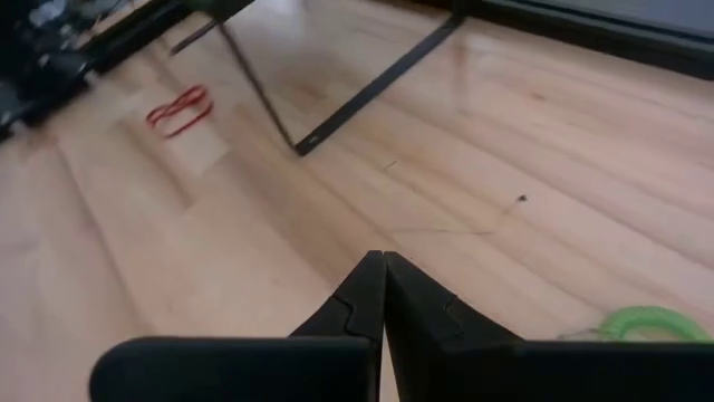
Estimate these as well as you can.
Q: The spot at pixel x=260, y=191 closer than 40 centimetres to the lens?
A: yep
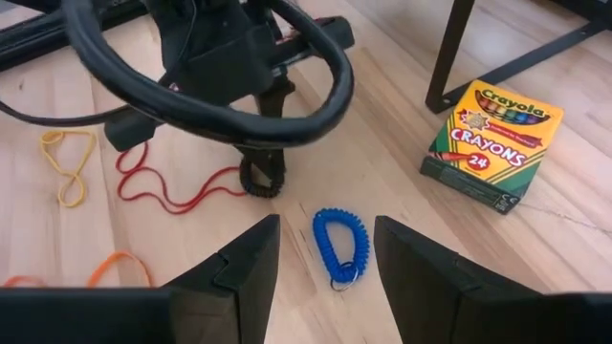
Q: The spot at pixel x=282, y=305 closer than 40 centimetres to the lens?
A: yep
